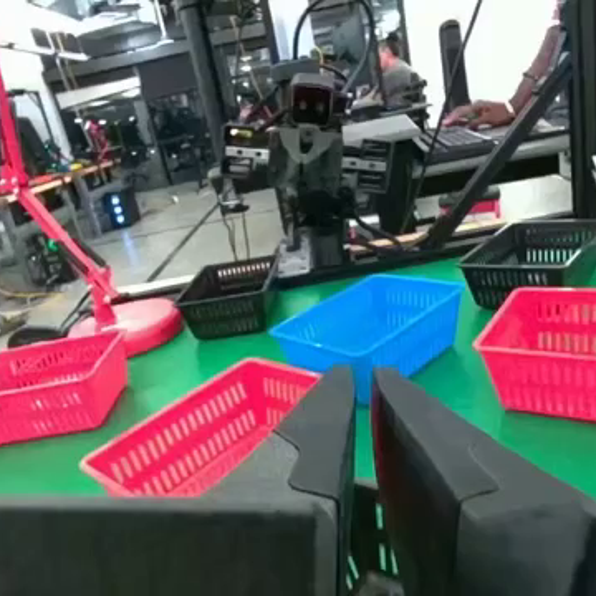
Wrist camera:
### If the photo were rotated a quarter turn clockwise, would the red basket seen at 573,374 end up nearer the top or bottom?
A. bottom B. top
A

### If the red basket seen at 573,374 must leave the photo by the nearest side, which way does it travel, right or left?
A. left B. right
B

